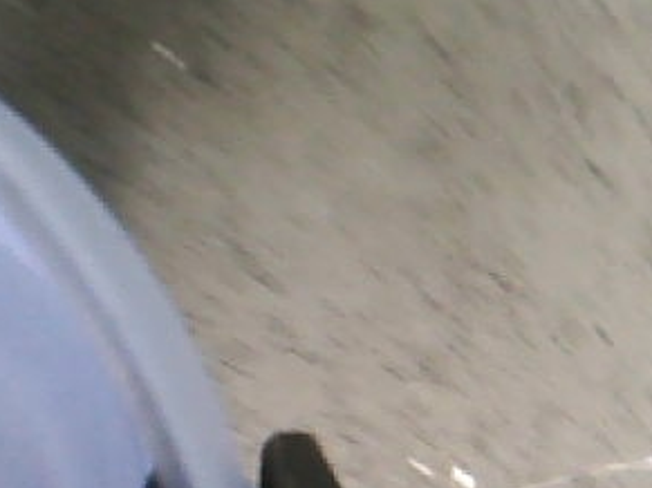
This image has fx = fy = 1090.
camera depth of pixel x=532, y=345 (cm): 21
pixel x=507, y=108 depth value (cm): 21
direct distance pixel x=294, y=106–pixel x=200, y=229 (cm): 3
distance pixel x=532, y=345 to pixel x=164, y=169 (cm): 8
